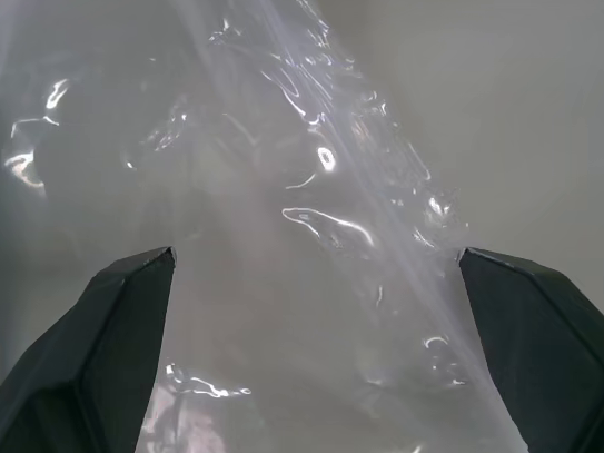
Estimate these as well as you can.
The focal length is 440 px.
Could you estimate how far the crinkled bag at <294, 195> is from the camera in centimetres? 11 cm.
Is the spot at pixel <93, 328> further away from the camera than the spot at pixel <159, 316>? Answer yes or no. No.
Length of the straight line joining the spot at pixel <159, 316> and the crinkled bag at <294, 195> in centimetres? 5 cm.
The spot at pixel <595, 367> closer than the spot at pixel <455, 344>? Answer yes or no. Yes.
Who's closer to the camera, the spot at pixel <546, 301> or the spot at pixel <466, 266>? The spot at pixel <546, 301>.
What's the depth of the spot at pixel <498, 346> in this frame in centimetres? 9 cm.
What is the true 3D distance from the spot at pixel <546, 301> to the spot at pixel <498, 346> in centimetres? 2 cm.
